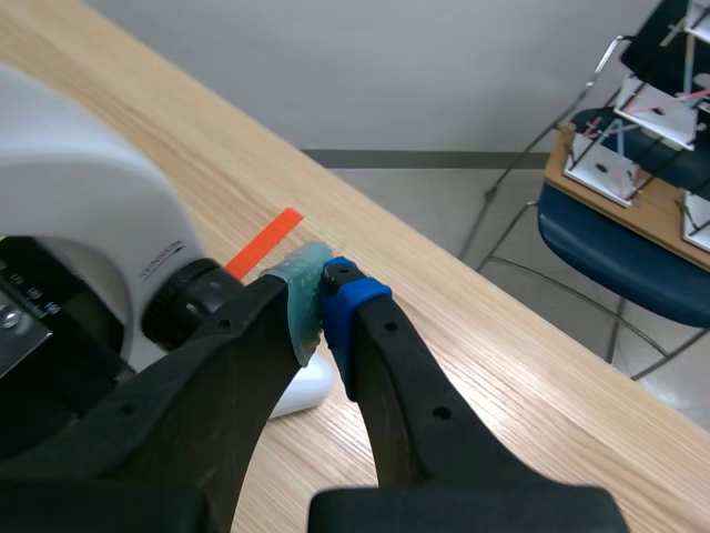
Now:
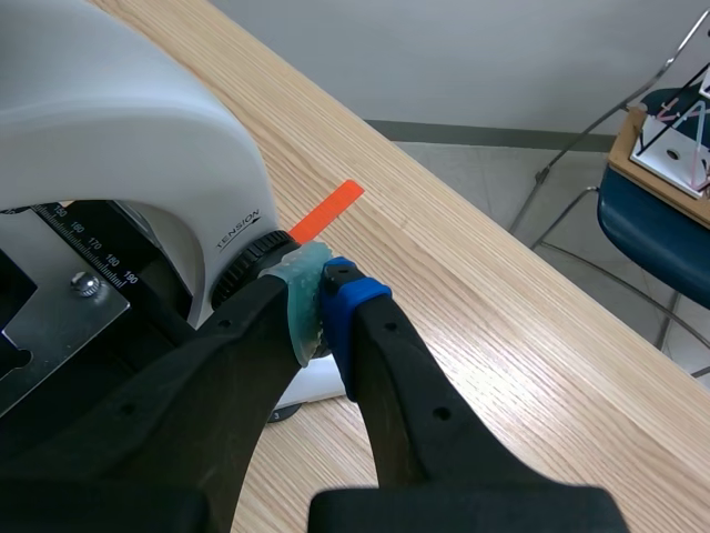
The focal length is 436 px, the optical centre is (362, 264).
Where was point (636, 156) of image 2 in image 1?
[568, 170]
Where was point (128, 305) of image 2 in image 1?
[49, 334]
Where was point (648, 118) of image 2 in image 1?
[577, 136]
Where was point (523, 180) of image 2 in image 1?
[472, 199]
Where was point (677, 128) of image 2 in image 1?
[602, 143]
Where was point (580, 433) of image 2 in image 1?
[519, 432]
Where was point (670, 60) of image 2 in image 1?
[590, 83]
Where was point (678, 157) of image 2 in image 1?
[606, 170]
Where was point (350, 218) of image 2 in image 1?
[289, 243]
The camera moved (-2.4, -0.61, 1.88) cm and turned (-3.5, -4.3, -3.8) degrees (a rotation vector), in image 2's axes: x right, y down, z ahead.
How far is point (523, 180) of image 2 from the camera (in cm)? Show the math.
In image 1: (472, 199)
Lens distortion: small
With the camera's turn undone = (472, 199) rotated by (3.5, 4.3, 3.8) degrees = (514, 179)
Shift in x = 514 − 523 = -9 px, too small to triangulate
Depth by eye ≈ 142.0 cm
